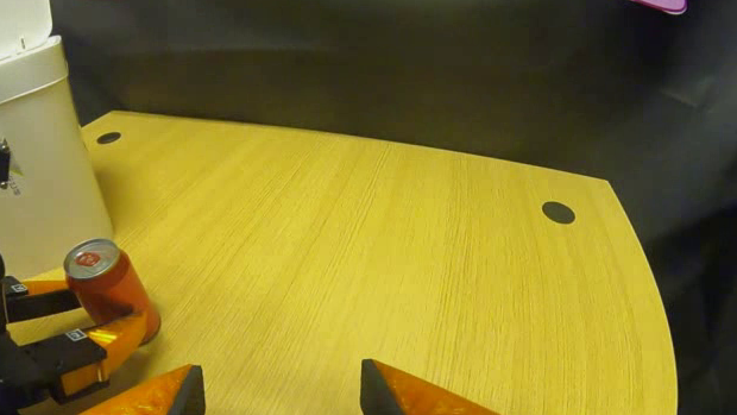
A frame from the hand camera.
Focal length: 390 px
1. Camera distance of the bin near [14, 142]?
Approx. 23.7 cm
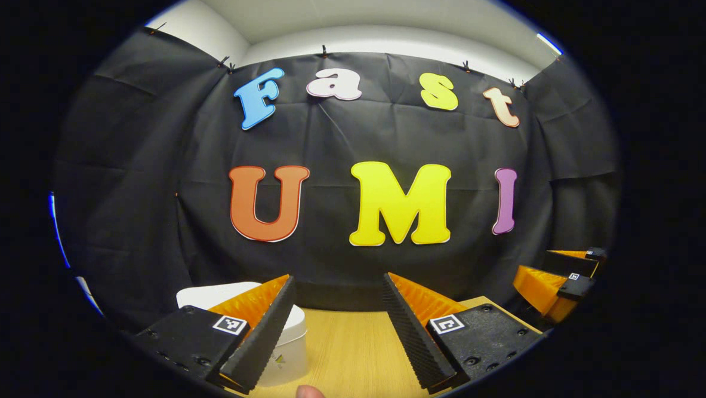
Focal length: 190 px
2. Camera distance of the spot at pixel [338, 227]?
Approx. 59.0 cm
